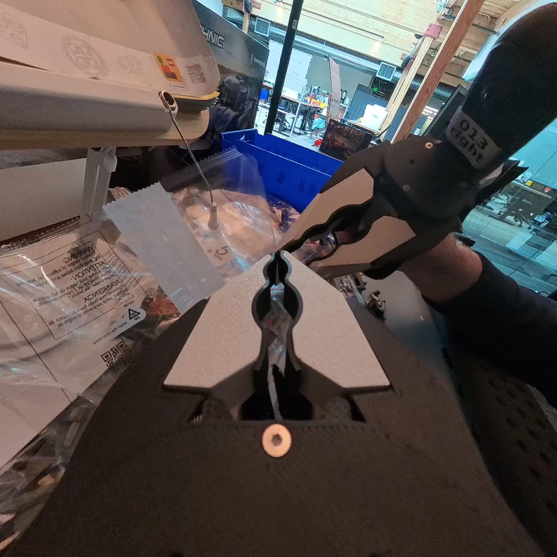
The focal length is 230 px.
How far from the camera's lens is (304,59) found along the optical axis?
453.4 centimetres

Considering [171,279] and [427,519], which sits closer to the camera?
[427,519]

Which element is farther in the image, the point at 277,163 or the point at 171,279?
the point at 277,163

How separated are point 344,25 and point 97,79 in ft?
23.648

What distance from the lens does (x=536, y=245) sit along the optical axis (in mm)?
3561

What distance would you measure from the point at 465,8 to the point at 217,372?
444.2 cm

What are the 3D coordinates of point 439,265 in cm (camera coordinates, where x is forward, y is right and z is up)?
(27.5, 18.9, 1.5)

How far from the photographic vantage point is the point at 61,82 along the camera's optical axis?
103mm

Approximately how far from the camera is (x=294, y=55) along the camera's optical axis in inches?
179.84

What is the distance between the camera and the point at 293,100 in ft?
16.077

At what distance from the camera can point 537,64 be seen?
4.02 inches

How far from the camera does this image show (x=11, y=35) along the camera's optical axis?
0.098 metres

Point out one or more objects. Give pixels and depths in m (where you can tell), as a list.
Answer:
- instruction booklet (90, 51): 0.125 m
- blue bin (280, 175): 0.484 m
- clear plastic parts bag (232, 217)

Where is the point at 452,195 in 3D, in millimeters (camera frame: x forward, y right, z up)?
(170, 127, 60)

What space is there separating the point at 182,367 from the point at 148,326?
0.559 ft

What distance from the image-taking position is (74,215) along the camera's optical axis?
0.311 meters

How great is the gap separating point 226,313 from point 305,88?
249.98 inches
